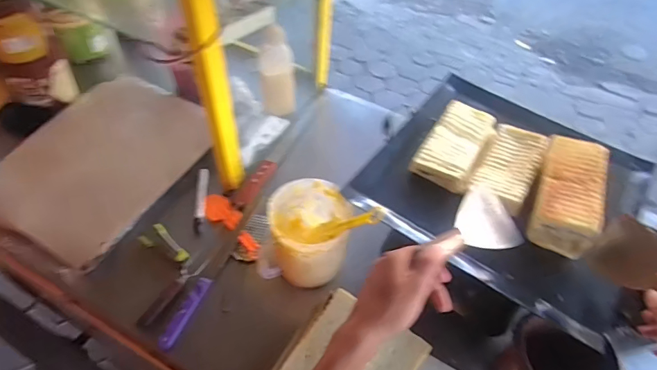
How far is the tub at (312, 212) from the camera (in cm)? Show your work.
Opposite edges: (309, 178), (309, 288)
Actual size ~ 17.8 cm
Size in pixels = 288 - 178 = 110 px
Focal length ~ 430 px
Depth = focal length * actual size / size in pixels = 430 * 17.8 / 110 = 69.6 cm
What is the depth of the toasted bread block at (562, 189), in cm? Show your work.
Opposite edges: (585, 140), (558, 253)
Actual size ~ 17.2 cm
Size in pixels = sqrt((585 - 558)**2 + (253 - 140)**2) = 116 px
Depth = focal length * actual size / size in pixels = 430 * 17.2 / 116 = 63.8 cm
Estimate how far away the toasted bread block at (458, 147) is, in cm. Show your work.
Opposite edges: (475, 108), (434, 183)
Actual size ~ 14.4 cm
Size in pixels = sqrt((475 - 434)**2 + (183 - 108)**2) = 85 px
Depth = focal length * actual size / size in pixels = 430 * 14.4 / 85 = 72.8 cm
